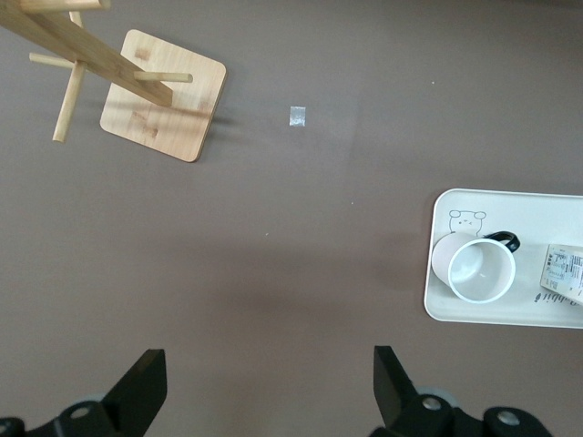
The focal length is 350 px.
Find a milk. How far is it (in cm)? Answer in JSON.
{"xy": [565, 271], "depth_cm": 53.7}
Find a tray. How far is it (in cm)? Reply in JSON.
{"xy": [456, 310], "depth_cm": 58.9}
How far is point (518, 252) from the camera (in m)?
0.58
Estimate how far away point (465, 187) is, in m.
0.56
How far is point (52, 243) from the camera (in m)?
0.58
